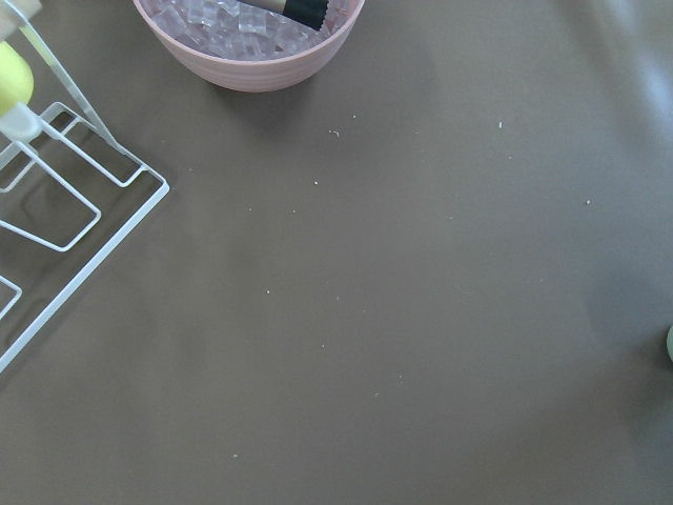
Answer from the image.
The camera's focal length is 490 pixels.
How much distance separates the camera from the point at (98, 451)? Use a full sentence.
Looking through the camera, the point at (98, 451) is about 14.8 inches away.

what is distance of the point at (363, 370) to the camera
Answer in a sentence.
The camera's distance to the point at (363, 370) comes out to 16.2 inches.

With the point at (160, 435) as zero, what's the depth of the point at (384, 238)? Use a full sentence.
Subtracting the depth of the point at (160, 435) from that of the point at (384, 238) gives 2.4 inches.

